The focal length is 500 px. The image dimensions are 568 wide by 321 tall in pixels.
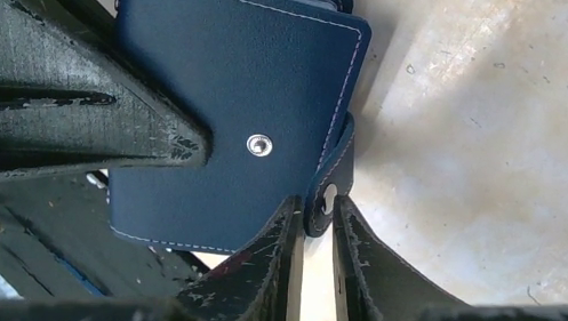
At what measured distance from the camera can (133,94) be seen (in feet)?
0.509

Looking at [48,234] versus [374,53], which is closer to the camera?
[374,53]

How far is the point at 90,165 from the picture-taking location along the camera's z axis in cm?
16.3

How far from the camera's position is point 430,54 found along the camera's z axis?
0.516ft

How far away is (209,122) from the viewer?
0.166m

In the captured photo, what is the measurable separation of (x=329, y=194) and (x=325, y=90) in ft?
0.108

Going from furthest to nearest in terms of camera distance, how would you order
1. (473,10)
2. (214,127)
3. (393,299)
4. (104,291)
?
(104,291), (214,127), (473,10), (393,299)

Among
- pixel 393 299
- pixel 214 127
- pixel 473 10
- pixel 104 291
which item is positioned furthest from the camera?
pixel 104 291

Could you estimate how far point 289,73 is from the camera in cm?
15.5

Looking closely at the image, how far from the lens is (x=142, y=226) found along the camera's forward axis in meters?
0.190

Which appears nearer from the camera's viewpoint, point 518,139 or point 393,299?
point 393,299

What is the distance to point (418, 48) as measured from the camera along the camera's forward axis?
0.521ft

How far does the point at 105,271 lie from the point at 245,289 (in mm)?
218

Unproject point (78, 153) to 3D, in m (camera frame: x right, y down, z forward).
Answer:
(-0.065, -0.002, 0.163)

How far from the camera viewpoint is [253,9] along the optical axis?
14.7cm

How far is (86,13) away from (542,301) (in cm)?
17.9

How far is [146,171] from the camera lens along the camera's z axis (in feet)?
0.582

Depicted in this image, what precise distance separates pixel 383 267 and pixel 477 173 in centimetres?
8.7

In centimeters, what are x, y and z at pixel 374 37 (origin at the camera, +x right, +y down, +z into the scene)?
(3.1, -4.2, 16.5)

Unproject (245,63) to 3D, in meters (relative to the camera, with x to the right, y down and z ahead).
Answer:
(-0.012, -0.030, 0.155)

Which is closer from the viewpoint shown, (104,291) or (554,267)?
(554,267)

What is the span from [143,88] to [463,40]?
101 millimetres

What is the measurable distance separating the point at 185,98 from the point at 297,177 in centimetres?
4.6
